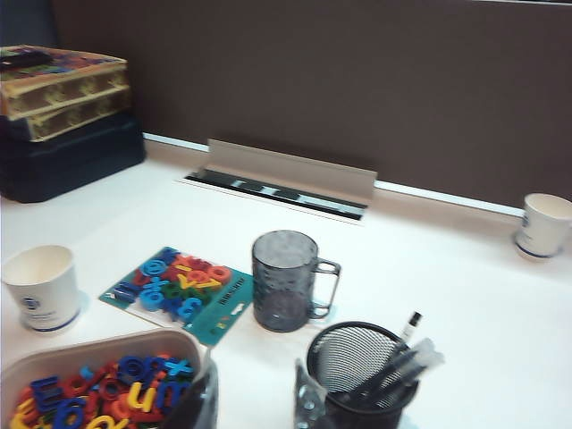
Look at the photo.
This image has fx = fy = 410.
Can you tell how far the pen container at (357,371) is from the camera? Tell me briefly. Roughly 38.2cm from the viewpoint.
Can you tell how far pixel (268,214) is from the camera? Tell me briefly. Roughly 71.8cm from the viewpoint.
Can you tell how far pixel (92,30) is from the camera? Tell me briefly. Roughly 89.6cm from the viewpoint.
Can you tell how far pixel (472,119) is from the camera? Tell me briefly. Roughly 67.2cm from the viewpoint.
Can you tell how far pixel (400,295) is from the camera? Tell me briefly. Roughly 54.4cm from the viewpoint.
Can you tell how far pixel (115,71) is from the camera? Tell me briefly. Roughly 84.2cm from the viewpoint.
